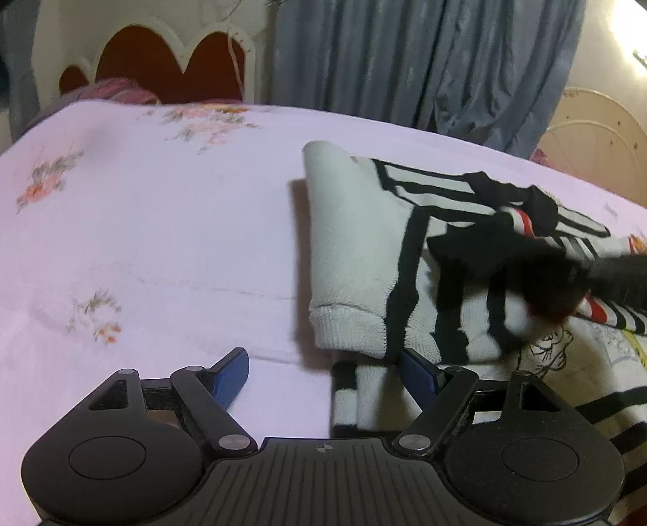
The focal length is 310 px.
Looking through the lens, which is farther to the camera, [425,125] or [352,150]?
[425,125]

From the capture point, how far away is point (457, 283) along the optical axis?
0.169 meters

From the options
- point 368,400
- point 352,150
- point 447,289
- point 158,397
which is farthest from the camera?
point 352,150

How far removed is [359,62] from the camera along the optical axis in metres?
1.188

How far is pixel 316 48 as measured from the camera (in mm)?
1150

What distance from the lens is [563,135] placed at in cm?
123.6

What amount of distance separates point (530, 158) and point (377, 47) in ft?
2.957

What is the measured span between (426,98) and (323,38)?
553 millimetres

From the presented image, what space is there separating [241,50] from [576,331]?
1588 millimetres

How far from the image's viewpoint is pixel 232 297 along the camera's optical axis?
0.163 metres

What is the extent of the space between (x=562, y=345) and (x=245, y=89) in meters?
1.572

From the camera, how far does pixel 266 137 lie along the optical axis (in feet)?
1.148

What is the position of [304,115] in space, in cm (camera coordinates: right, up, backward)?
(-2.9, 22.7, -43.4)

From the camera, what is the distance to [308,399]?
0.429ft

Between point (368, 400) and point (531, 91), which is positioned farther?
point (531, 91)

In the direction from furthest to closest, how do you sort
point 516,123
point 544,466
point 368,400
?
1. point 516,123
2. point 368,400
3. point 544,466

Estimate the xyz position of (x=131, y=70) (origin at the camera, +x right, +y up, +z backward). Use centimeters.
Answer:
(-103.0, 106.0, -117.2)

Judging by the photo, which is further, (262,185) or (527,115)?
(527,115)

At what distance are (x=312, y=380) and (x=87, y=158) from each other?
1.217 ft

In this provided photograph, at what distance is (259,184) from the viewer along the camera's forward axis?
262 millimetres

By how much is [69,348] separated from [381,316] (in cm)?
17.2

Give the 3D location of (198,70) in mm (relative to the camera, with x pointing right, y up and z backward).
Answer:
(-624, 975, -1230)

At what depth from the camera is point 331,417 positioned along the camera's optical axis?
0.411ft
